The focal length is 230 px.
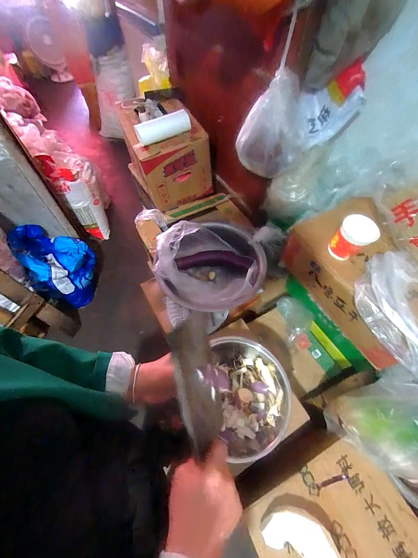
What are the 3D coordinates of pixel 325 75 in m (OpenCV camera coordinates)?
(0.283, -0.493, 0.566)

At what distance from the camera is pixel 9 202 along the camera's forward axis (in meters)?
1.152

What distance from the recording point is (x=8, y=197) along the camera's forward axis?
113.4 centimetres

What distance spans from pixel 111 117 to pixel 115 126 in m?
0.077

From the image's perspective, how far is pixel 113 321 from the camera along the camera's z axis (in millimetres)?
1390

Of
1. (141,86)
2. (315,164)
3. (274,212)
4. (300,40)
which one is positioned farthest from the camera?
(141,86)

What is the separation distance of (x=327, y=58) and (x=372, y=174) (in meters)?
0.301

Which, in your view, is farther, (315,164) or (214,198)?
(214,198)

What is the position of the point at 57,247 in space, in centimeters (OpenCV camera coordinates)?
(-86.6, -17.8, 133.9)

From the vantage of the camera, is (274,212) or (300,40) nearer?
(300,40)

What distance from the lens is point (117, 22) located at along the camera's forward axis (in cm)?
165.3

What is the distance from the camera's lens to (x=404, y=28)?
472 millimetres

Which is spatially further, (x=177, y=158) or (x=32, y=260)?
(x=32, y=260)

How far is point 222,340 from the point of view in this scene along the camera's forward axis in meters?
0.578

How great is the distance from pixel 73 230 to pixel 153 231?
0.823 m

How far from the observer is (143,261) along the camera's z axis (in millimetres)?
1575

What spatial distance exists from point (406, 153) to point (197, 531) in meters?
0.818

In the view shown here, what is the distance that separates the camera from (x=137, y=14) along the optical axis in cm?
137.3

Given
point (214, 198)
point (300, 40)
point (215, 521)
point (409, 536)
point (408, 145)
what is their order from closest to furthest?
point (215, 521) < point (409, 536) < point (300, 40) < point (408, 145) < point (214, 198)

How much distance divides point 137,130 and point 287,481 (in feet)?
3.606

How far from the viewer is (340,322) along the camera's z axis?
0.546m

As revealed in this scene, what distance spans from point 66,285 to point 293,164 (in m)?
1.229

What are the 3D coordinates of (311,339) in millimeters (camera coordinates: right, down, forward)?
(339, 200, 775)
